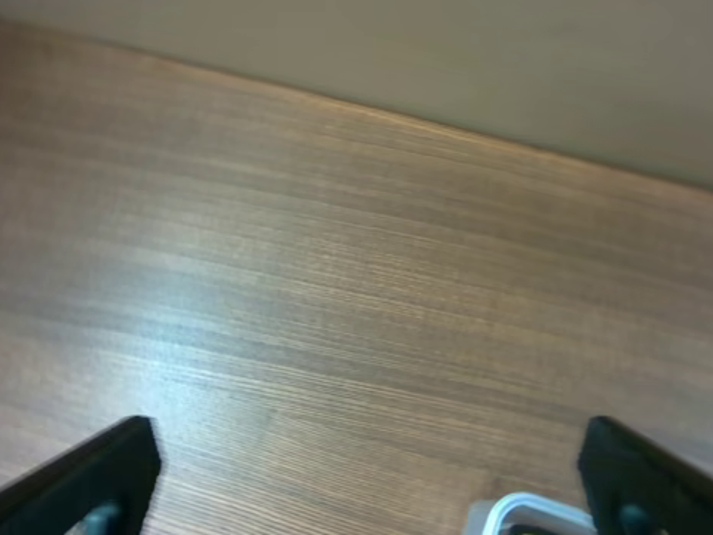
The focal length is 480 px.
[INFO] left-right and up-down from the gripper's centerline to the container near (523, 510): 78mm to the right and 150mm down
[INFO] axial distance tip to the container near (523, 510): 98mm
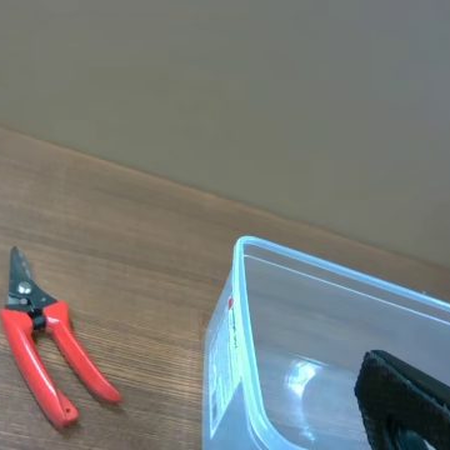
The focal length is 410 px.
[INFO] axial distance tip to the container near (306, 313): 210mm
